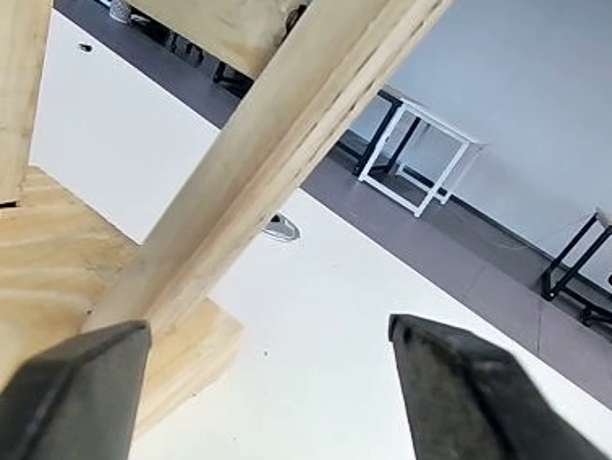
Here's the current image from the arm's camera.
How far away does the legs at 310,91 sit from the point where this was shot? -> Around 12.0 centimetres.
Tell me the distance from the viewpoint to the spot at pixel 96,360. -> It's roughly 7.4 centimetres from the lens.
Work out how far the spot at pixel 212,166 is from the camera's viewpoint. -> It's 13.2 centimetres away.
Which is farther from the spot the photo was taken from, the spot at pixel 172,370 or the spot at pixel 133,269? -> It would be the spot at pixel 172,370.
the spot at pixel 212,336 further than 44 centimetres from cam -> no
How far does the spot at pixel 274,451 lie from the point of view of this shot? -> The depth is 20.3 centimetres.
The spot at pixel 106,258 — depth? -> Estimated at 20.1 centimetres.
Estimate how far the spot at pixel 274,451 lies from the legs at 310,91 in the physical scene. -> approx 15.3 centimetres
